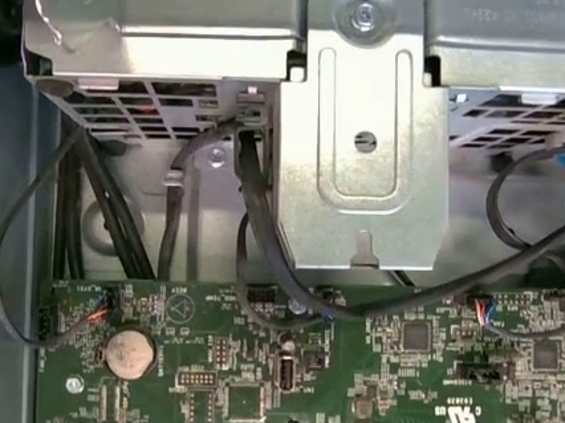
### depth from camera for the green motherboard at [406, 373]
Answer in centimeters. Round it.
23 cm

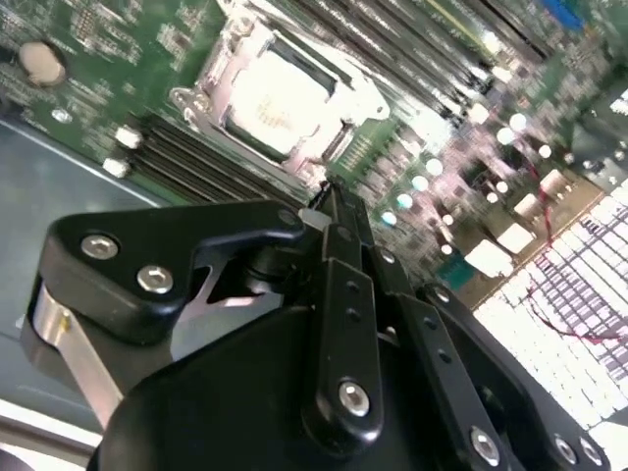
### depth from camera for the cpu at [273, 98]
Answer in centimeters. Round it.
21 cm

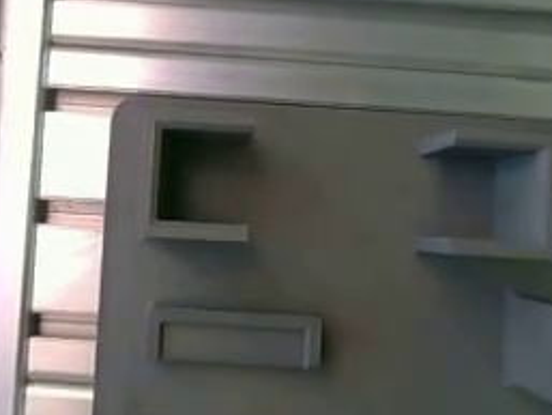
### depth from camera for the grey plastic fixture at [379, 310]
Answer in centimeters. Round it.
30 cm

